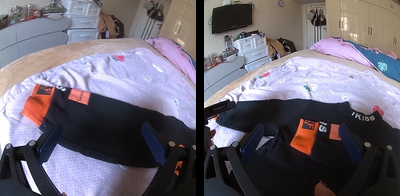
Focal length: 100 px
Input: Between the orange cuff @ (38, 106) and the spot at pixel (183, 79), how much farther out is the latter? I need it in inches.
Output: The difference in camera distance, the spot at pixel (183, 79) minus the orange cuff @ (38, 106), is 10.8 inches.
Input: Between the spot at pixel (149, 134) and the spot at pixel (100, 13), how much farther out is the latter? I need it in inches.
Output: The difference in camera distance, the spot at pixel (100, 13) minus the spot at pixel (149, 134), is 37.4 inches.
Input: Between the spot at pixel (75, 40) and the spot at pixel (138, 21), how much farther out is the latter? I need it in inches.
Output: The difference in camera distance, the spot at pixel (138, 21) minus the spot at pixel (75, 40), is 44.4 inches.
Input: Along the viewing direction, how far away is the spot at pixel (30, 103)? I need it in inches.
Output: The distance between the lens and the spot at pixel (30, 103) is 5.6 inches.
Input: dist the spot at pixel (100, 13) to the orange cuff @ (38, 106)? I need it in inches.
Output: Measured in 3D, the distance from the spot at pixel (100, 13) to the orange cuff @ (38, 106) is 61.6 inches.
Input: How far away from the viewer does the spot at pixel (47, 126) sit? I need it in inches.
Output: The range from the camera to the spot at pixel (47, 126) is 5.7 inches.
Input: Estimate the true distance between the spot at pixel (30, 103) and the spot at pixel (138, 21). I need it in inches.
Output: The straight-line distance between the spot at pixel (30, 103) and the spot at pixel (138, 21) is 138.5 inches.
